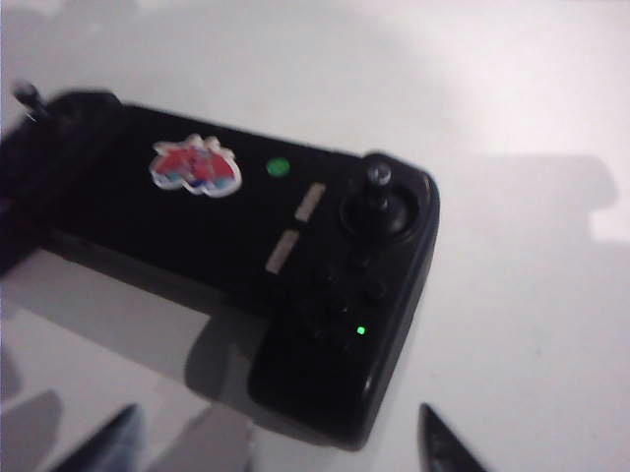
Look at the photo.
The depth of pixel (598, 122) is 0.213 m.
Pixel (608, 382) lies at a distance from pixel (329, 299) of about 0.098 m.
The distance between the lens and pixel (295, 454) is 0.151 m.
